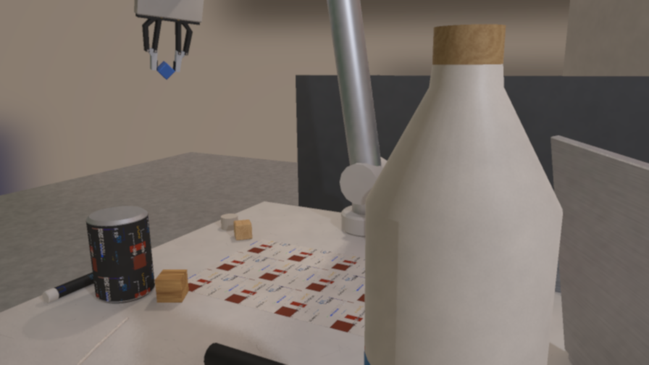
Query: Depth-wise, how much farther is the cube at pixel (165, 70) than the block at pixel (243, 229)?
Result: Approximately 0.197 metres.
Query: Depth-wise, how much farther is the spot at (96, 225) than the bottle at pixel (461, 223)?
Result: Approximately 0.417 metres.
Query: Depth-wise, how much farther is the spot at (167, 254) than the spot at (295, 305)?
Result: Approximately 0.172 metres.
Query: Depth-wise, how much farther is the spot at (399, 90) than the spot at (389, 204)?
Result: Approximately 0.850 metres.
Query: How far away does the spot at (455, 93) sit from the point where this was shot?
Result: It's 0.210 metres away.
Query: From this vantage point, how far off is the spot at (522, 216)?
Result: Estimated at 0.197 metres.
